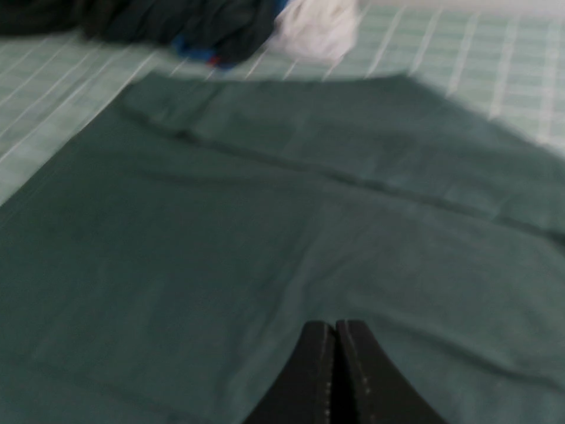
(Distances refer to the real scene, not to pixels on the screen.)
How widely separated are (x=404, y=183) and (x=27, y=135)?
458 millimetres

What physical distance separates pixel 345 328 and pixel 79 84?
72.1cm

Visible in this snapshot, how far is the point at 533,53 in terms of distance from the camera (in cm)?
66.2

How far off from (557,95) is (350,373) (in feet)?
2.00

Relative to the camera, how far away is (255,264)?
0.47 m

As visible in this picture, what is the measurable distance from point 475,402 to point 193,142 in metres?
0.40

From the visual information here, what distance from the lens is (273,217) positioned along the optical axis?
19.83 inches

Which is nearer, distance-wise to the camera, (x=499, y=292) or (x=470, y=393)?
(x=470, y=393)

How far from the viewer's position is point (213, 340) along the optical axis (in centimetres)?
41.7

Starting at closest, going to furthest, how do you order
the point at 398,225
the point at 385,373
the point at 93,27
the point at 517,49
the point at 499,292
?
the point at 385,373, the point at 499,292, the point at 398,225, the point at 517,49, the point at 93,27

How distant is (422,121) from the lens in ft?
1.93

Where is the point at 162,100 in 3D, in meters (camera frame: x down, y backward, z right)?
(-0.137, -0.675, -0.147)

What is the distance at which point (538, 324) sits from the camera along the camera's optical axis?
0.38 m

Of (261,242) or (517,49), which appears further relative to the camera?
(517,49)

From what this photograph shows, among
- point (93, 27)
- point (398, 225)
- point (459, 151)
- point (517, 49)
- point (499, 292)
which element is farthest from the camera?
point (93, 27)

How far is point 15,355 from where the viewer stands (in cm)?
43.9

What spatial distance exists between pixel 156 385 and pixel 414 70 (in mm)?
487

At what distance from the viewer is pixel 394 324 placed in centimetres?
40.2

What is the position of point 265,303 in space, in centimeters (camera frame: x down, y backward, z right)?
(7.4, -43.4, -1.4)

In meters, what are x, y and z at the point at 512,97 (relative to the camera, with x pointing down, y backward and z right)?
(-0.132, -0.603, 0.264)

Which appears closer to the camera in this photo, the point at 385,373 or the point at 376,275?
the point at 385,373

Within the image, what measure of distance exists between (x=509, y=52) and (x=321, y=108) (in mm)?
260

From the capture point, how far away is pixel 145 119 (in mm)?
654
